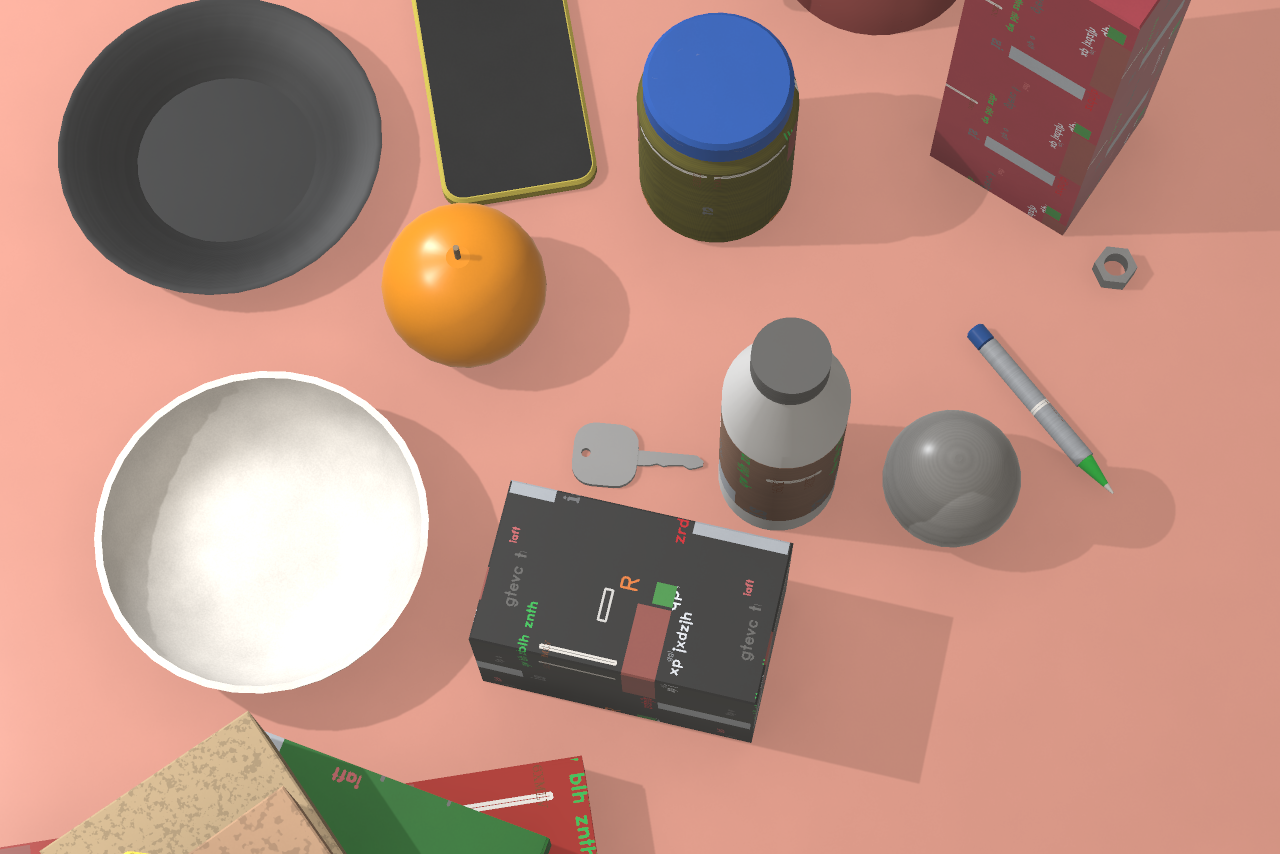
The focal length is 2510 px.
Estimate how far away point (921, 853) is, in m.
1.02
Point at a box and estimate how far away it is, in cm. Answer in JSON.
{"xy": [630, 610], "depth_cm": 97.3}
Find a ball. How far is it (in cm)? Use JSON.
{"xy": [951, 478], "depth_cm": 100.8}
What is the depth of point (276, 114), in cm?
112.0
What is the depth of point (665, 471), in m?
1.07
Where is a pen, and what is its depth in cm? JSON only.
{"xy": [1036, 403], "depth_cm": 106.7}
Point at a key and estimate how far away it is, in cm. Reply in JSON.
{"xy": [617, 456], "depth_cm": 106.8}
